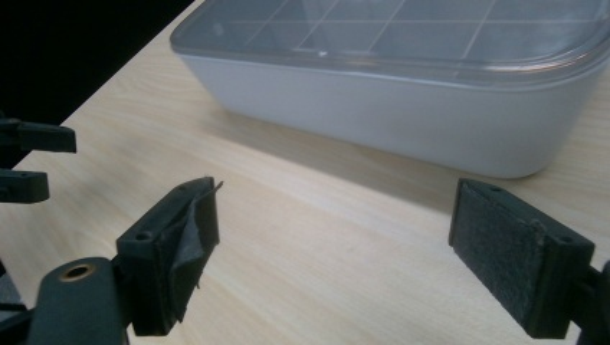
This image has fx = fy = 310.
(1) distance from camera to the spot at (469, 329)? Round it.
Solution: About 0.16 metres
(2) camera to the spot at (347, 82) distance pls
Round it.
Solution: About 0.18 metres
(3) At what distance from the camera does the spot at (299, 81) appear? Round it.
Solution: About 0.20 metres
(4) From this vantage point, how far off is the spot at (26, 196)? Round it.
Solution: About 0.22 metres
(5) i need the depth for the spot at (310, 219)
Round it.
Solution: About 0.23 metres
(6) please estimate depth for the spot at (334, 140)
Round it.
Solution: About 0.26 metres
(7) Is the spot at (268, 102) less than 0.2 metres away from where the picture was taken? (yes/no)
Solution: No
